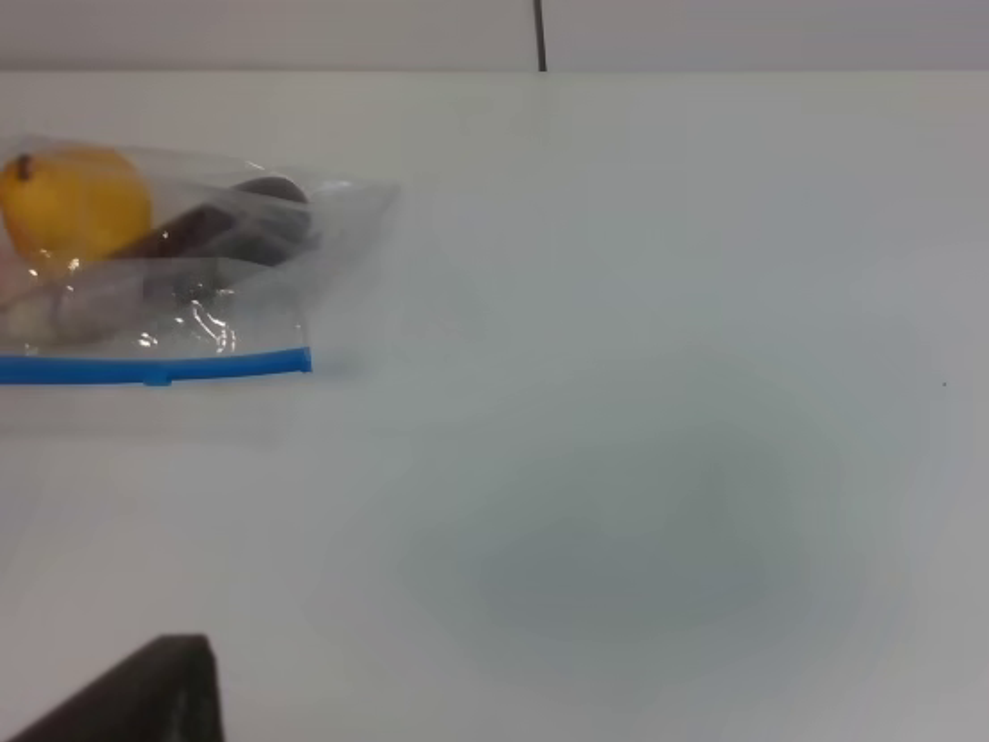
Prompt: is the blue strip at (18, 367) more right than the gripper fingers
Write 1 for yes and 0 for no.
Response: 0

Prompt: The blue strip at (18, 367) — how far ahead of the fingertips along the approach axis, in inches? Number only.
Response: 13.2

